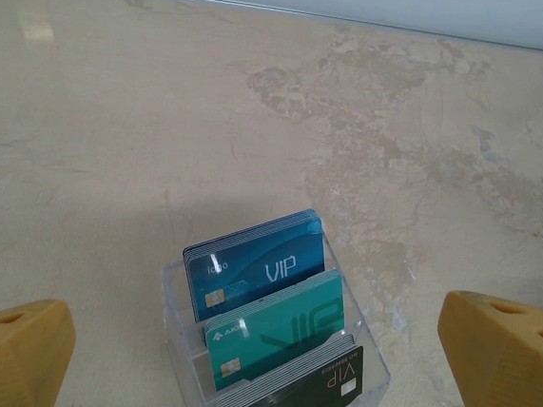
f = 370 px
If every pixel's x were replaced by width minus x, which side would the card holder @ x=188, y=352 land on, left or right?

Right

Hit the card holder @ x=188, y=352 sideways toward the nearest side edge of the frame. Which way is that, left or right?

Left

